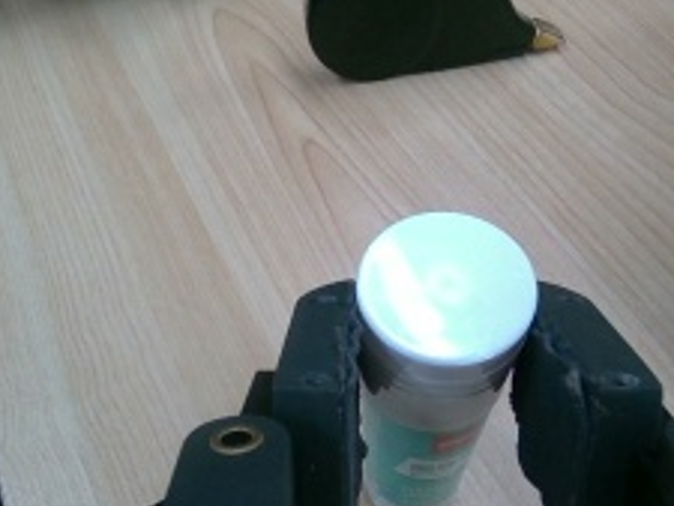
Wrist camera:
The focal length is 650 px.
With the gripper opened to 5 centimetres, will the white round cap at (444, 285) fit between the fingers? yes
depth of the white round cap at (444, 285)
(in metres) Somewhere near 0.091 metres.
